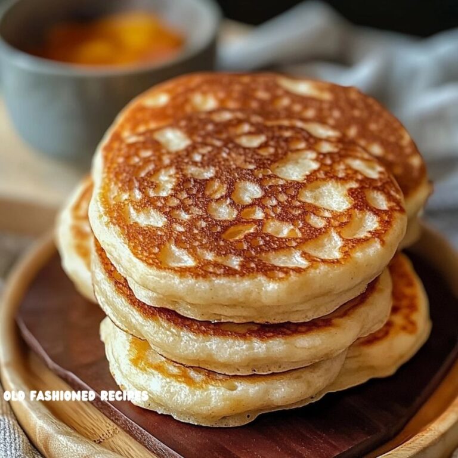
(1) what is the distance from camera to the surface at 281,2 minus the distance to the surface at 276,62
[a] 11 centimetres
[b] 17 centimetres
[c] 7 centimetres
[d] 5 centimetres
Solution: a
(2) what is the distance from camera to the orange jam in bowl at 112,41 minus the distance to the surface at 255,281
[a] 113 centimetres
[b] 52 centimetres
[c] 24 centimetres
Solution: c
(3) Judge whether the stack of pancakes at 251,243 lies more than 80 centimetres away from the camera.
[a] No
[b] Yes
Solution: a
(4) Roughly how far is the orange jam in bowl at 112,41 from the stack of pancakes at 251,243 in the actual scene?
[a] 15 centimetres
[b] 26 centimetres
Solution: b
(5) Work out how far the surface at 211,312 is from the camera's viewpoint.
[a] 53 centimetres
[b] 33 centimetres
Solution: b
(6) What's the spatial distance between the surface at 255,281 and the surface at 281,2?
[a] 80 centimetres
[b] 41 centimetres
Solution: b
